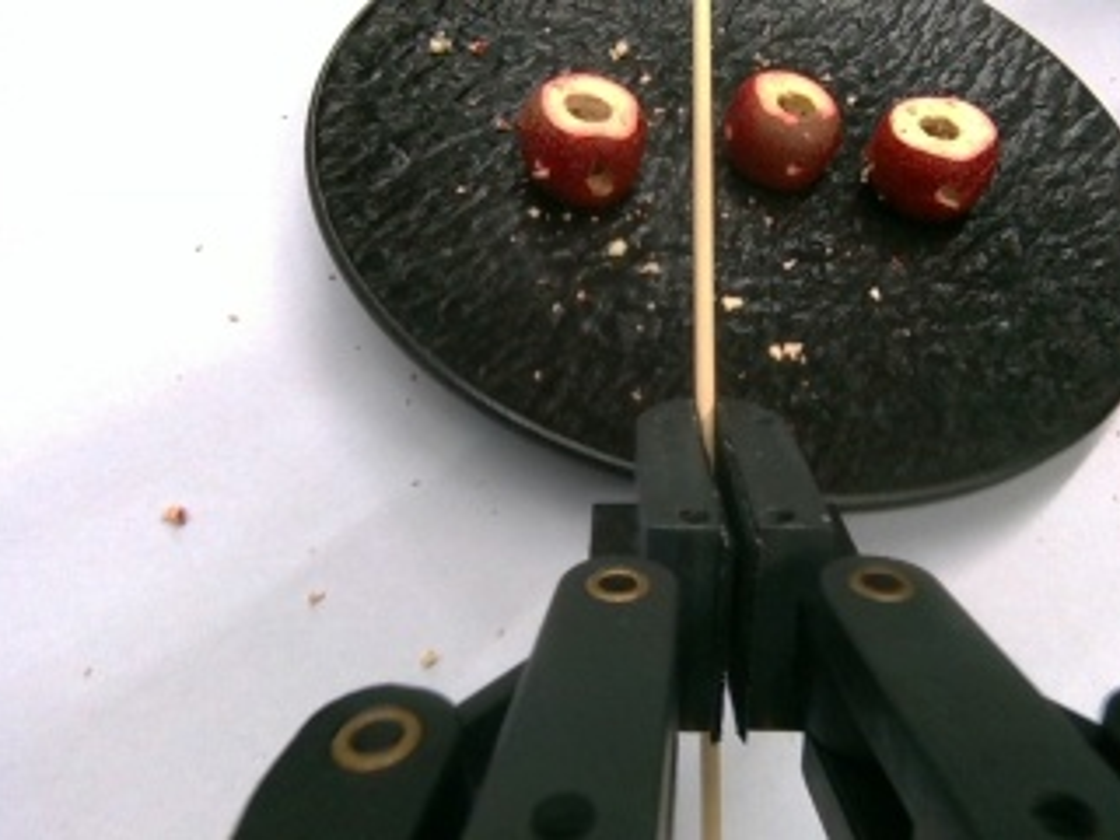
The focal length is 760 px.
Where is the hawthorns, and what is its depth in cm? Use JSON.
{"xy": [586, 138], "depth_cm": 16.7}
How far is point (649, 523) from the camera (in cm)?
7.5
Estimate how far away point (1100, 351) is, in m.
0.164
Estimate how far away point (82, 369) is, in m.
0.157
